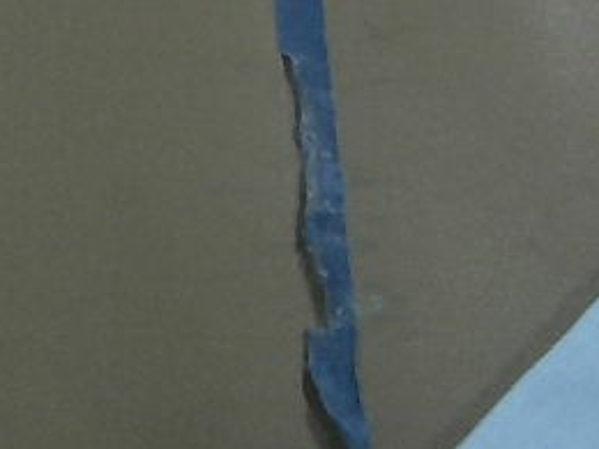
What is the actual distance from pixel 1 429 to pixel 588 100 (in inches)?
5.12

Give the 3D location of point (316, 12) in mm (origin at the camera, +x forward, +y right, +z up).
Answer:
(219, 4, 44)

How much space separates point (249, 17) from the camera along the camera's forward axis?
21.6 centimetres

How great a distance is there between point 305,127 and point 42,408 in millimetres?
72

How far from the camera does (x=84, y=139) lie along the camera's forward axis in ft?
0.652

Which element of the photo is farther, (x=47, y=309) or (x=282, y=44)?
(x=282, y=44)

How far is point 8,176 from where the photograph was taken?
0.193 m

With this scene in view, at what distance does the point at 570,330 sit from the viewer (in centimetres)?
19.6

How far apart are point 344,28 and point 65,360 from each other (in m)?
0.088

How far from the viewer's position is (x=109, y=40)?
209 millimetres

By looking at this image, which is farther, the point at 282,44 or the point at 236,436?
the point at 282,44

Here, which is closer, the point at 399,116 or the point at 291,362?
the point at 291,362

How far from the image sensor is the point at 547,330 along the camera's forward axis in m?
0.198

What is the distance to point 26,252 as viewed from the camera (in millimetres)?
188

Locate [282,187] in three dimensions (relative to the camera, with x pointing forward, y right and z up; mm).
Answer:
(201, -3, 7)

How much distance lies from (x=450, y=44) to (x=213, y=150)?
5.6cm

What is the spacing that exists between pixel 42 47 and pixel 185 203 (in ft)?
0.142

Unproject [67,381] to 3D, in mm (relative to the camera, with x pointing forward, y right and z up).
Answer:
(180, -39, -26)

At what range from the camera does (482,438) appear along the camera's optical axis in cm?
18.5

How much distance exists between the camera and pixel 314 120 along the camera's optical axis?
208 millimetres

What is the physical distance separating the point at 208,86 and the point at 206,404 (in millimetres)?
63
